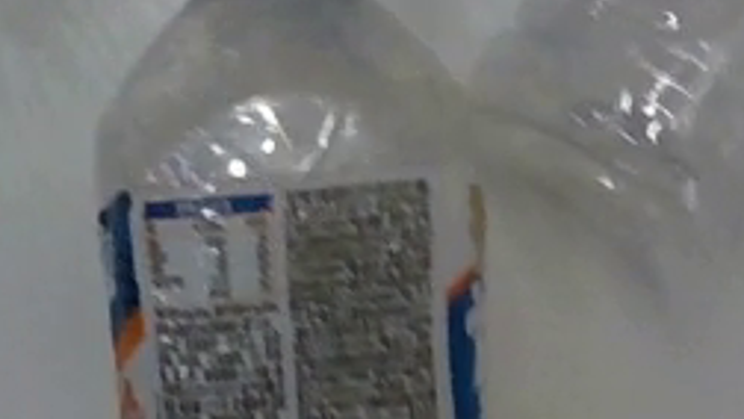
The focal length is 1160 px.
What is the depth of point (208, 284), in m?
0.185
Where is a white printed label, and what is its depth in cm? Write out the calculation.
Location: (293, 323)
Edges: (120, 399), (480, 373)
Span in the image = √((480 - 120)² + (399 - 373)²) = 361 px
Actual span ≈ 6.1 cm
Depth = focal length × actual span / span in the image = 1160 × 6.1 / 361 = 19.6 cm
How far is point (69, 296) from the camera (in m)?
0.251
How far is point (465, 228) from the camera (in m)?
0.190
